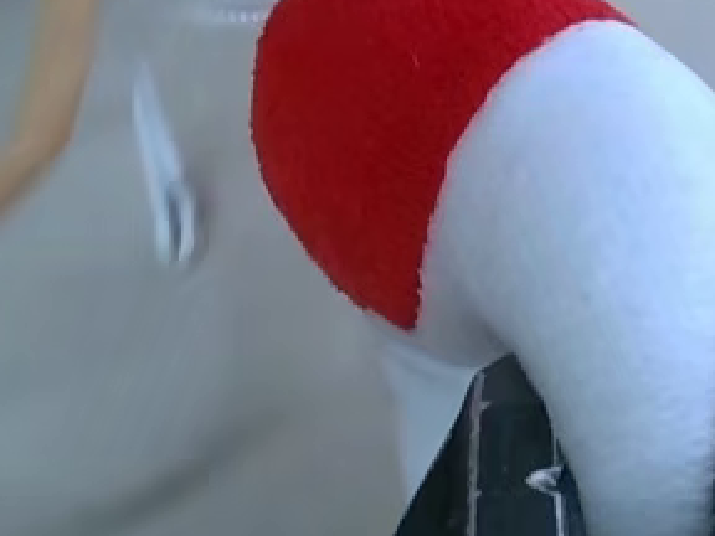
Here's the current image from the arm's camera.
- How distant is point (480,497) from the white plush toy @ (574,234)? I need it in inches.
- 0.8 inches.
- Please report the distance between the lens and point (713,534). I need it in inches.
- 2.5 inches.
- How far from the camera would you say the white plush toy @ (574,234) is? I need it in inches.
- 2.8 inches.
